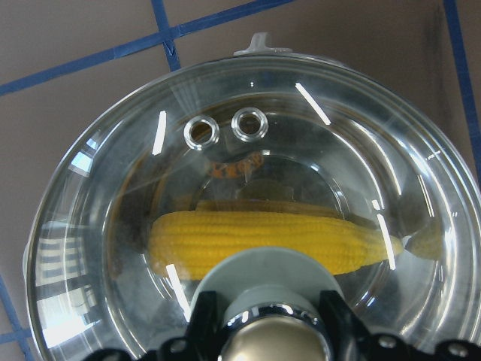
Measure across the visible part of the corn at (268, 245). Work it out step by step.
Actual size ≈ 15.4 cm
Endpoints: (149, 245), (385, 245)
Size in pixels = 385 - 149 = 236 px
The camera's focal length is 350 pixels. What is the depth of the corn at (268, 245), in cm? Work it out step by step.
Distance from the camera = focal length × actual size / size in pixels = 350 × 15.4 / 236 = 22.8 cm
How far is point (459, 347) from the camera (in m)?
0.102
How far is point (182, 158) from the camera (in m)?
0.229
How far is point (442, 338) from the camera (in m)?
0.194
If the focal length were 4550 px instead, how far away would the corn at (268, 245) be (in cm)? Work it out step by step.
Distance from the camera = focal length × actual size / size in pixels = 4550 × 15.4 / 236 = 296.9 cm
